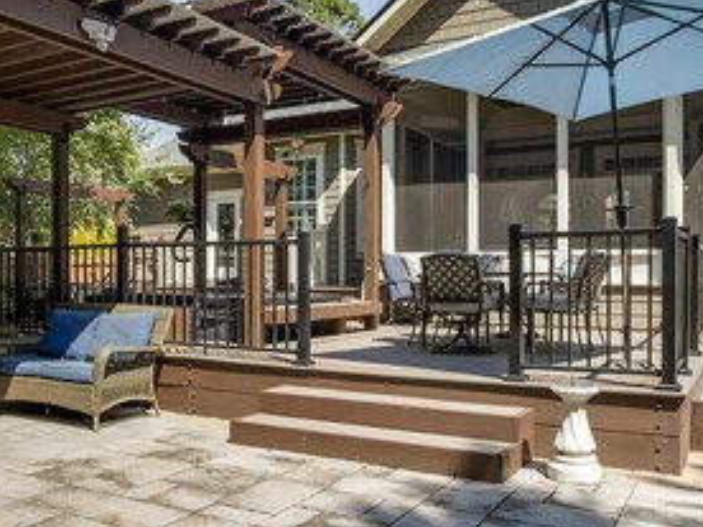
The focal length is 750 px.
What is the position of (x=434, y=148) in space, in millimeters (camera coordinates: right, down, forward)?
(1122, -1657, 11172)

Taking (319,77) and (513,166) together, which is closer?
(319,77)

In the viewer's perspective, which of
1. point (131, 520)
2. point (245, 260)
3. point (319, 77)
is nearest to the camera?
point (131, 520)

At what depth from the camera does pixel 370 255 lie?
9.14 m

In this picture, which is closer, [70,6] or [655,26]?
[70,6]

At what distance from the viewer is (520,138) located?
11050 mm

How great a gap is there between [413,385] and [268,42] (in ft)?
11.5

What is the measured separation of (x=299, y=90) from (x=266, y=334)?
305 centimetres

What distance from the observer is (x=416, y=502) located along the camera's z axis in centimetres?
405

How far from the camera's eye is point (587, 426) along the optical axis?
462cm

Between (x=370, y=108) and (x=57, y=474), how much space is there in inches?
231

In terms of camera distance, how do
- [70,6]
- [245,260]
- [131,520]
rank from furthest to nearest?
[245,260] → [70,6] → [131,520]

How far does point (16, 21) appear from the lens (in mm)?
4479

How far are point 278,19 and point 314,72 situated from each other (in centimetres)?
94

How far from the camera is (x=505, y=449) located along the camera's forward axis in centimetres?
458

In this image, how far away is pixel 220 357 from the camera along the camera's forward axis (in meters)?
6.13

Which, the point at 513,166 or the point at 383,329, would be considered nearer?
the point at 383,329

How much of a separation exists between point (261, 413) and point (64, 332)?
182 cm

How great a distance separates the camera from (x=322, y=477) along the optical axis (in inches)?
175

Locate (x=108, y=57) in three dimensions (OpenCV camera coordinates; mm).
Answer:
(-1775, -1498, 5257)

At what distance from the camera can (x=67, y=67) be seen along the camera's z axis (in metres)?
6.41

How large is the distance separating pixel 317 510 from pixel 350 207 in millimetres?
8125

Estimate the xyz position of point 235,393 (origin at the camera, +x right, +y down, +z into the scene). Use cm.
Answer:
(-96, 105, 599)
